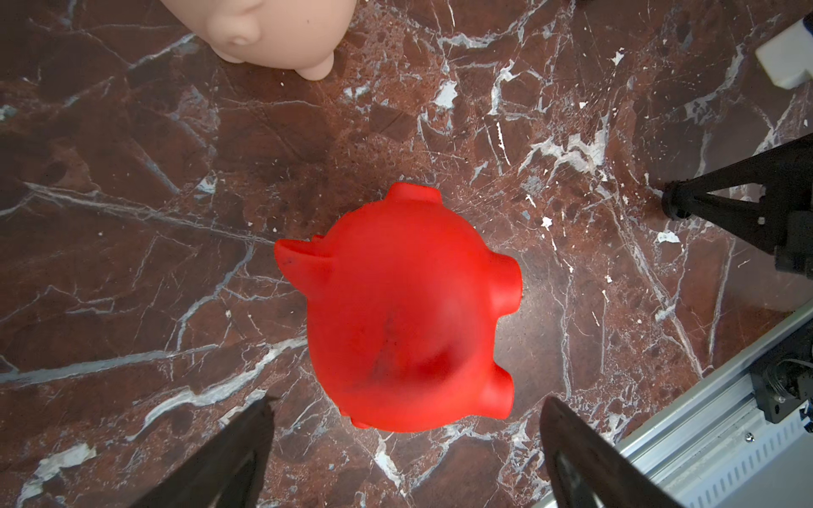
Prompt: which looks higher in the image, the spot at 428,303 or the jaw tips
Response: The spot at 428,303

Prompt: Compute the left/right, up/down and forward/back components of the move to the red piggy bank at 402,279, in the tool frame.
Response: Left: 0.1 cm / up: 2.9 cm / forward: 3.3 cm

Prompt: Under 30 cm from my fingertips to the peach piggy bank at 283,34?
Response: Yes

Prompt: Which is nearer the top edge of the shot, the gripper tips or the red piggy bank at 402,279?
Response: The red piggy bank at 402,279

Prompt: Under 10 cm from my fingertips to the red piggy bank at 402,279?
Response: Yes

